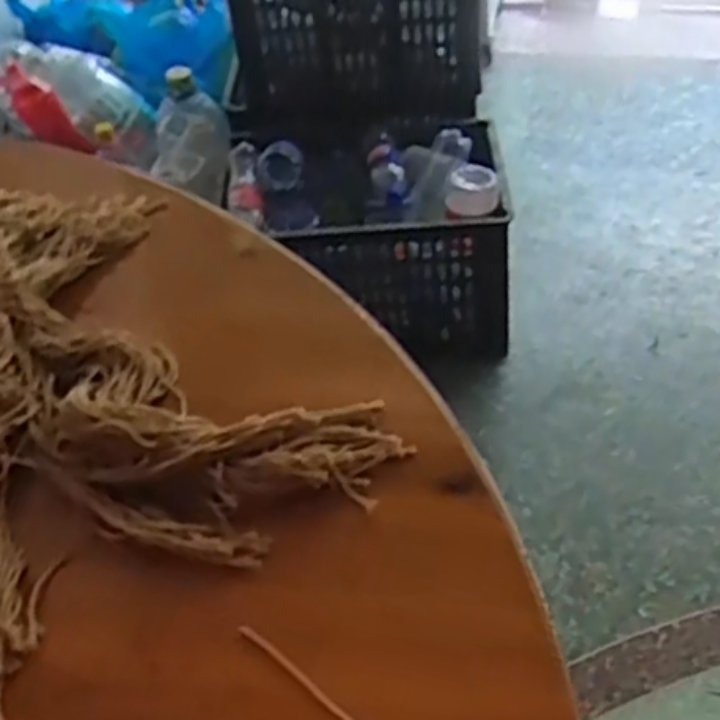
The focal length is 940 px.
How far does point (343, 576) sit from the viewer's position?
1.493 ft

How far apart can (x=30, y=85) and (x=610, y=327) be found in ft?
3.90

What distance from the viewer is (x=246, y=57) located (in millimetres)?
1687

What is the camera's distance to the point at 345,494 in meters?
0.49

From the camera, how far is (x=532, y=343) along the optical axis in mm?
1862

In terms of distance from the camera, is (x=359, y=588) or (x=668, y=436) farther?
(x=668, y=436)

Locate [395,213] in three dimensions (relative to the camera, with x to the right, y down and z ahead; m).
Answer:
(0.060, -0.233, 1.544)

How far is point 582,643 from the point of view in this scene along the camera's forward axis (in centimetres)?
125.9

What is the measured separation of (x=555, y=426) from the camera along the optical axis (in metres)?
1.57

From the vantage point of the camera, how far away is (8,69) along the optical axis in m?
1.94

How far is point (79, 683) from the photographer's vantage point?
42.6 cm

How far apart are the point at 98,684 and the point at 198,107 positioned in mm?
1493

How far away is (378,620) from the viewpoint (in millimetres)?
433

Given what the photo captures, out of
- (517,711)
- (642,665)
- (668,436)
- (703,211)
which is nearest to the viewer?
(517,711)

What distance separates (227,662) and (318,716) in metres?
0.05

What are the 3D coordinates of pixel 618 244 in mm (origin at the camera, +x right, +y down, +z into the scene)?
(547, -243, 1971)

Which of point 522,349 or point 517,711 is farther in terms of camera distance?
point 522,349

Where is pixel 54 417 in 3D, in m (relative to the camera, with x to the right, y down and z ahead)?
(-0.164, 0.033, 0.529)

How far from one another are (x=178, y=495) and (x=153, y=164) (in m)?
1.34

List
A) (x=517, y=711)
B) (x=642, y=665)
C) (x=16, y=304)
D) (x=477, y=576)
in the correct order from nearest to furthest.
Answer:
(x=517, y=711) < (x=477, y=576) < (x=16, y=304) < (x=642, y=665)

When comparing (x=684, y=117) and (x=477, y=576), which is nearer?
(x=477, y=576)

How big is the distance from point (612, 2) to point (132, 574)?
8.451ft

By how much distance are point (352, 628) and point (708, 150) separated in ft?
6.80
